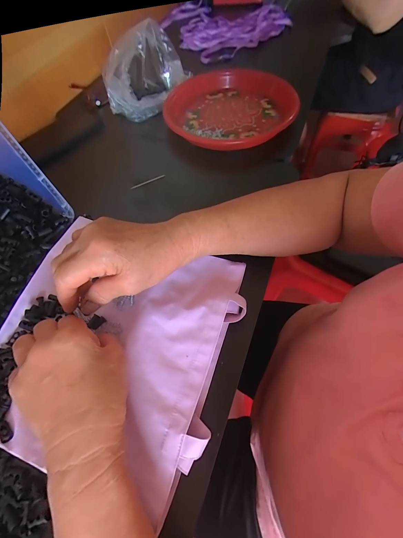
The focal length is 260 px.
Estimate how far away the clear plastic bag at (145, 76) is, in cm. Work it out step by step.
Opposite edges: (118, 39), (161, 111)
Real span ~ 15.1 cm
Span in pixels = sqrt((161 - 118)**2 + (111 - 39)**2) = 84 px
Distance from the camera = focal length * real span / span in pixels = 260 * 15.1 / 84 = 46.7 cm
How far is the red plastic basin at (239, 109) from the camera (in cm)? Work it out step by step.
Opposite edges: (162, 114), (299, 105)
Real span ~ 24.7 cm
Span in pixels = sqrt((299 - 162)**2 + (114 - 105)**2) = 137 px
Distance from the camera = focal length * real span / span in pixels = 260 * 24.7 / 137 = 46.9 cm
